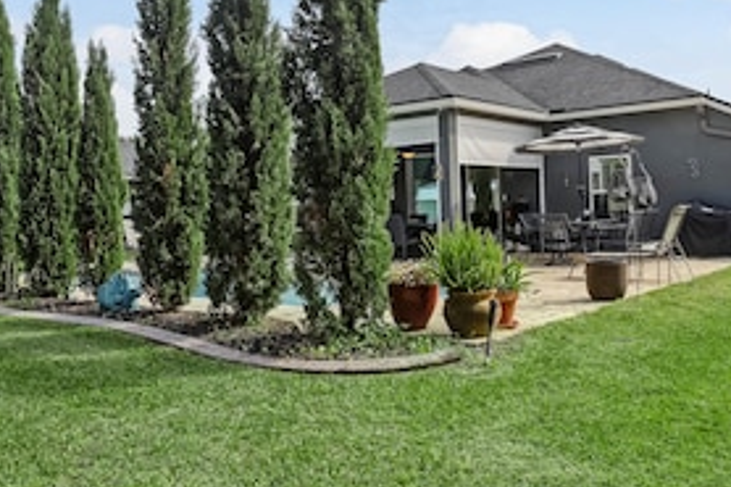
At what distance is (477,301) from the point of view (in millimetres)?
7971

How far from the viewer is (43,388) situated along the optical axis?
21.6 feet

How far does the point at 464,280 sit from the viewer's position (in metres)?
8.04

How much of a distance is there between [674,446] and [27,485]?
11.2 feet

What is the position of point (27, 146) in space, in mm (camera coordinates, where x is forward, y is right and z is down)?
(12892, -5058, -1483)

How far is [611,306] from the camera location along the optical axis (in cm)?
999

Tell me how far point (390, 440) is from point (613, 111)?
1494cm

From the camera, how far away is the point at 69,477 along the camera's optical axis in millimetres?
4522

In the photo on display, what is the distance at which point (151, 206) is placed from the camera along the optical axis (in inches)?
419

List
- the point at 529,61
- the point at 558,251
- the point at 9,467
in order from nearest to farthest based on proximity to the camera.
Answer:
the point at 9,467, the point at 558,251, the point at 529,61

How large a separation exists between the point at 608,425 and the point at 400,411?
132 cm

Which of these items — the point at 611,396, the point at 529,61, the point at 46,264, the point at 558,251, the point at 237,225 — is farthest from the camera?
the point at 529,61

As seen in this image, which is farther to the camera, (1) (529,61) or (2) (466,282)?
(1) (529,61)

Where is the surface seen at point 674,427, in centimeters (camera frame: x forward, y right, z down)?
(507, 184, 109)

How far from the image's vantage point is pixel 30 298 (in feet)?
41.5

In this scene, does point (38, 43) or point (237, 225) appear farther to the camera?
point (38, 43)

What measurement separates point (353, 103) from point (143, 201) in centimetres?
392

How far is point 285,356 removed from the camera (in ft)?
24.6

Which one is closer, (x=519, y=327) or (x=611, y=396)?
(x=611, y=396)

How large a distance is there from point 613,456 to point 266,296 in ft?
16.6

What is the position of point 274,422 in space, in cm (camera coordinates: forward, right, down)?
(545, -56, 111)

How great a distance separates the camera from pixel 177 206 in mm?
10610

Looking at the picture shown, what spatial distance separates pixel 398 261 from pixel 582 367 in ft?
33.1
